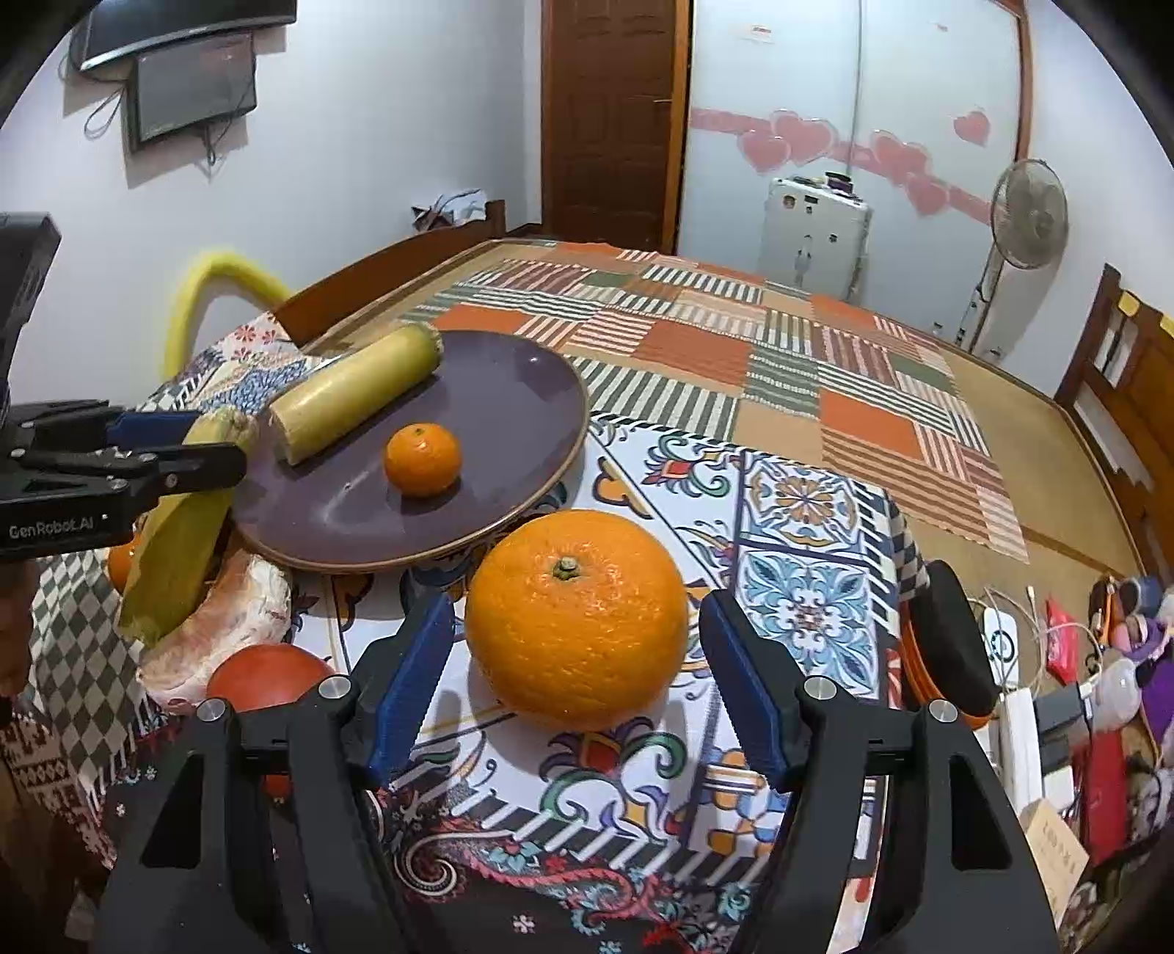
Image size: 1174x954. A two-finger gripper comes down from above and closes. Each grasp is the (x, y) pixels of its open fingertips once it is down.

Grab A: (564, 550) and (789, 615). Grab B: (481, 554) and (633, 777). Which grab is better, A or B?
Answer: B

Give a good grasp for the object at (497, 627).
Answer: [[434, 633], [710, 638]]

